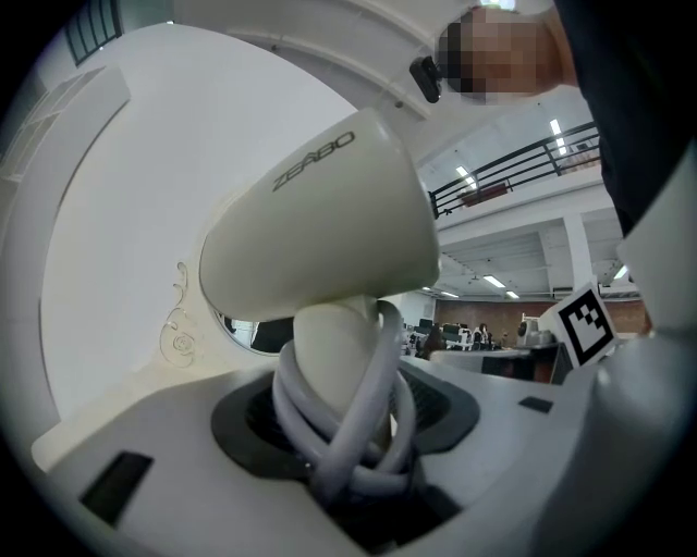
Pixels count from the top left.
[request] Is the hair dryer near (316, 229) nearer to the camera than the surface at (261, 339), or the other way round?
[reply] The hair dryer near (316, 229) is in front.
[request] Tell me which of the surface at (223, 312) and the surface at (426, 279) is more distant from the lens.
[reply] That's the surface at (223, 312).
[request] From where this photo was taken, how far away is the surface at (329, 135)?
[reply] Estimated at 6.4 cm.
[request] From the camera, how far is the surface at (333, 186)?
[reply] Around 6.2 cm.
